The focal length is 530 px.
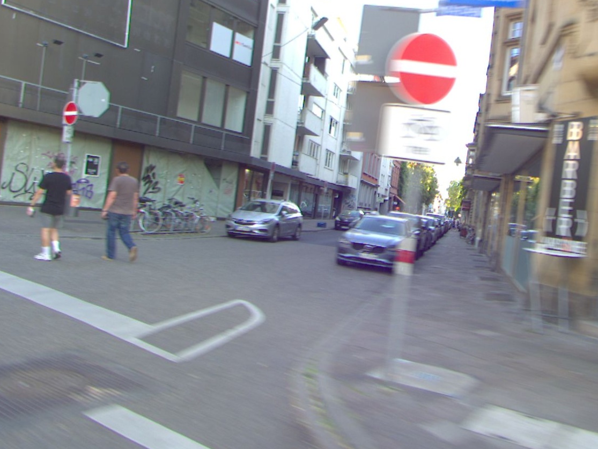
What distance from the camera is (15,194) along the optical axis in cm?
1916

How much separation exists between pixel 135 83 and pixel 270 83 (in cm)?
1072

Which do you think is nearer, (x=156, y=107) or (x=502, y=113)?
(x=502, y=113)

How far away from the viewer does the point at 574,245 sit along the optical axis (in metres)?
7.34

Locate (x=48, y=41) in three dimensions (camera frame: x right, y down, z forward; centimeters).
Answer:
(-822, -588, 1910)

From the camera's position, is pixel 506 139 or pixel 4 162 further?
pixel 4 162

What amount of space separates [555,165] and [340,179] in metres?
43.8

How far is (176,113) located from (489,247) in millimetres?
14027

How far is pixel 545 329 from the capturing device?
23.6 feet

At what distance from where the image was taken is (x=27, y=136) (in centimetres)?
1918

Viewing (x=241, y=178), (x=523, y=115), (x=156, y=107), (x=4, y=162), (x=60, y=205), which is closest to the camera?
(x=523, y=115)

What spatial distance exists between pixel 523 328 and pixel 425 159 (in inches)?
164

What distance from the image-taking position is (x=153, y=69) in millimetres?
22027

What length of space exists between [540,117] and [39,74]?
16.6m

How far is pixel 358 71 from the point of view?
4421 millimetres

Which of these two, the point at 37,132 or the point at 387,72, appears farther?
the point at 37,132

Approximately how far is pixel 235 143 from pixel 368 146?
2141 cm

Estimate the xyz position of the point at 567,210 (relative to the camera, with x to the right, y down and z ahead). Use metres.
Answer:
(4.08, -0.20, 7.54)

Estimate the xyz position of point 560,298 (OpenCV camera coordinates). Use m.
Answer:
(3.91, 1.07, 7.46)

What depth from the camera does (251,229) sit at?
18.3m

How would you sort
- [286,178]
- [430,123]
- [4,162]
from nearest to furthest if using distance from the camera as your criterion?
[430,123] → [4,162] → [286,178]

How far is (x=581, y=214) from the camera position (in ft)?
23.4

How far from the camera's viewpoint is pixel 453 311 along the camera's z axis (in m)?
8.39
